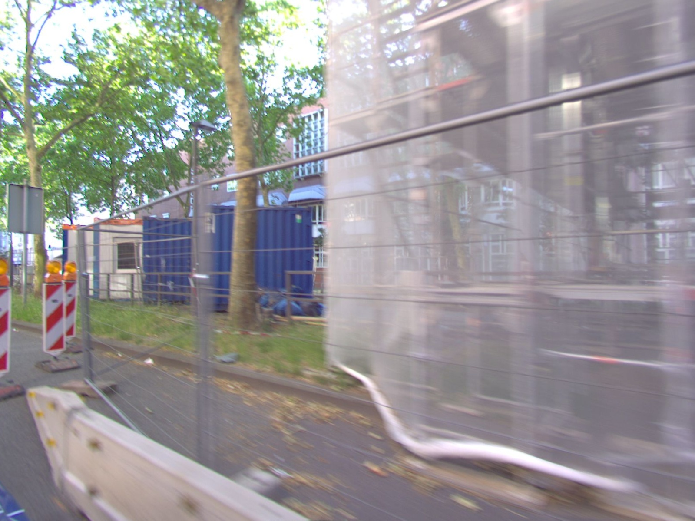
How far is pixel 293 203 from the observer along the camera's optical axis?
1.78 metres

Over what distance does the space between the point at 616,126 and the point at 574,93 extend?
6.42 feet

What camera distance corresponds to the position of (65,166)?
30429 mm

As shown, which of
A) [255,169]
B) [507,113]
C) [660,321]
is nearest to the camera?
[507,113]

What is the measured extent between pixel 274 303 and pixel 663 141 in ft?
25.3

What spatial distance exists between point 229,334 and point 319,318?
6.39ft

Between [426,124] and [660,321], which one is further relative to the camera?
[660,321]

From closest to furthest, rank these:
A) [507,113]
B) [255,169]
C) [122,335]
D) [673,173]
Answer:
[507,113], [255,169], [673,173], [122,335]

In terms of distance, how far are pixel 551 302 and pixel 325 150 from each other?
6.52 feet

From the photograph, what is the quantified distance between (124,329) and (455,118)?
379 inches

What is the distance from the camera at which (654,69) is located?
1.08m

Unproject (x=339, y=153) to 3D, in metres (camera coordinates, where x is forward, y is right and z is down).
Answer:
(1.69, -0.03, -0.41)

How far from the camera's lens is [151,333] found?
9.25m

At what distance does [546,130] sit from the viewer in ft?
9.19

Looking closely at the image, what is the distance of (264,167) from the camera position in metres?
1.93

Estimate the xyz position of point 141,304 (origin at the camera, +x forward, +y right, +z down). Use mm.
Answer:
(12141, -5918, 1221)

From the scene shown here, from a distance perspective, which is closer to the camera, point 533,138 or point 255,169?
point 255,169

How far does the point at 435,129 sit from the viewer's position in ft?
4.37

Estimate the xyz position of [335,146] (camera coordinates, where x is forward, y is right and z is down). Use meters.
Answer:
(1.51, -0.04, -0.39)

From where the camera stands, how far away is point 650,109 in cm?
273

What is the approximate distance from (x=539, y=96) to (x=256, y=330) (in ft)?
24.3

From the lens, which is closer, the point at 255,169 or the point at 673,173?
the point at 255,169

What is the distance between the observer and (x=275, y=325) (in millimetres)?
8939
